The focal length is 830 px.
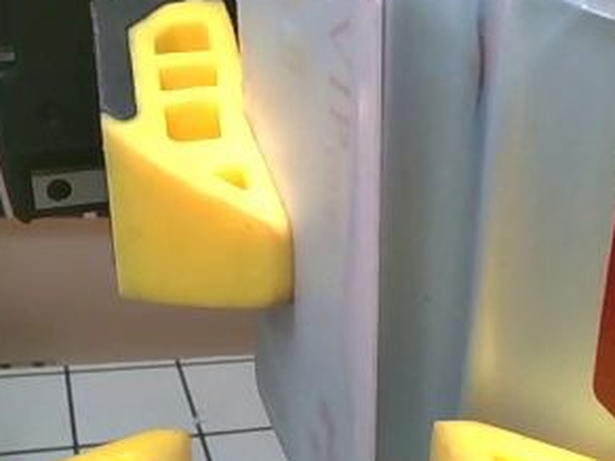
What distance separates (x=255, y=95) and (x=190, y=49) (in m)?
0.032

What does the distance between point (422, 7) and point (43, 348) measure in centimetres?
79.8

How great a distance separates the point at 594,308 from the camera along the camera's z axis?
0.252 feet

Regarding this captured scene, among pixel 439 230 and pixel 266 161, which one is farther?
pixel 266 161

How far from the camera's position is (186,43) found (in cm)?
15.5

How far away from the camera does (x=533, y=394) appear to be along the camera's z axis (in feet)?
0.287

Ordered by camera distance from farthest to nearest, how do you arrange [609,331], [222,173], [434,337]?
[222,173] > [434,337] > [609,331]

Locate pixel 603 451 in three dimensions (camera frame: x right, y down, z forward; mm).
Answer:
(28, 21, 82)

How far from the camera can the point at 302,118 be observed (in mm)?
110

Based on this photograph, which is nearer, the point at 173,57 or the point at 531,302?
the point at 531,302

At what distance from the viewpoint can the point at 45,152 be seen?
0.627 ft

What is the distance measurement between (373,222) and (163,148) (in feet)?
0.162

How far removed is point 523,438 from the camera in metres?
0.085

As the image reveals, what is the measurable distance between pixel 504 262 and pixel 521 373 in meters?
0.012

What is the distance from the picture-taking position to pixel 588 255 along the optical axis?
2.97 inches

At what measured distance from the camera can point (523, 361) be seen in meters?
0.087

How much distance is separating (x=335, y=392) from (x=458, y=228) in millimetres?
34

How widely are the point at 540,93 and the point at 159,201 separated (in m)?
0.073

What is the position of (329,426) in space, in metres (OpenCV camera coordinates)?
(0.003, 0.027, 0.119)

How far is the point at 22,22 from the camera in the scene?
6.78 inches

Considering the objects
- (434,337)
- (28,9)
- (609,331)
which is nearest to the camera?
(609,331)

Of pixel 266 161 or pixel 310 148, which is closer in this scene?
pixel 310 148

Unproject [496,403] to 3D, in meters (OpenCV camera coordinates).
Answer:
(0.021, 0.019, 0.093)
